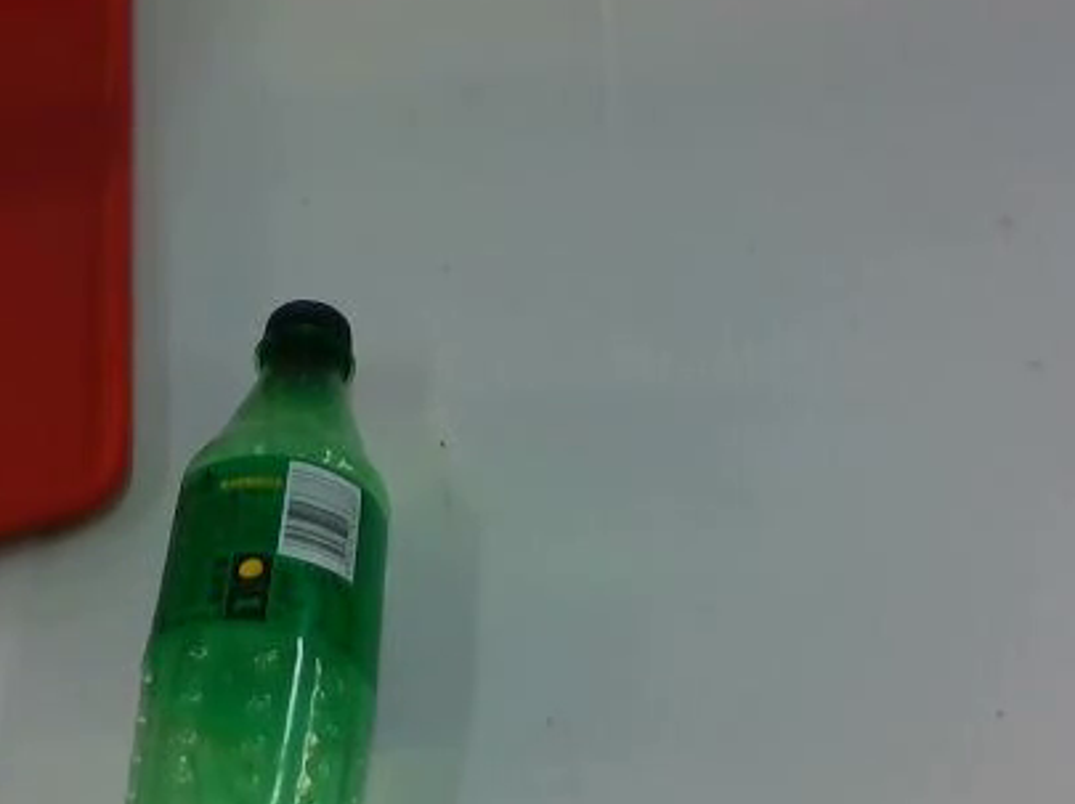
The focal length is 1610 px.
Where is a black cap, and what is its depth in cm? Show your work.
Location: (306, 340)
Endpoints: (266, 331), (352, 343)
Size in pixels = √((352 - 266)² + (343 - 331)²) = 87 px
True size ≈ 2.8 cm
Distance from the camera = focal length × true size / size in pixels = 1610 × 2.8 / 87 = 51.8 cm
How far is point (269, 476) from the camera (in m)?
0.444
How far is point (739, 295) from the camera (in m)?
0.570
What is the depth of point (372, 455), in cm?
52.9
